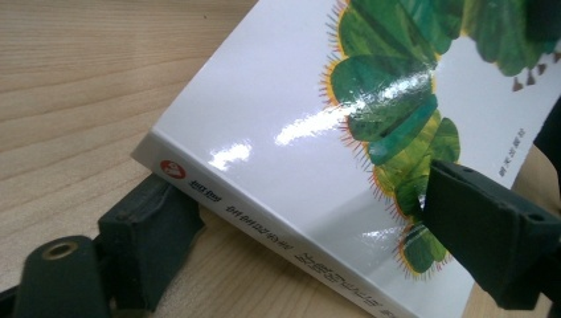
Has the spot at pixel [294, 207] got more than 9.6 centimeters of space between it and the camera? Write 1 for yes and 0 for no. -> 0
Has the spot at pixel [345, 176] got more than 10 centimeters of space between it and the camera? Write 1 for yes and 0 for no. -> 0
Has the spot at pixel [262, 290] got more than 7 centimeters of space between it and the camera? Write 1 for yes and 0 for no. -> 1
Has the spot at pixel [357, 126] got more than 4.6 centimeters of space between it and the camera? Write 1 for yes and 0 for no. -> 1
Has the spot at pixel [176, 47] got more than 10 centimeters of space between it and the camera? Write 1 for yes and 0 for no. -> 1
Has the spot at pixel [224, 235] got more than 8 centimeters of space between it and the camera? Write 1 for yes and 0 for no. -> 1
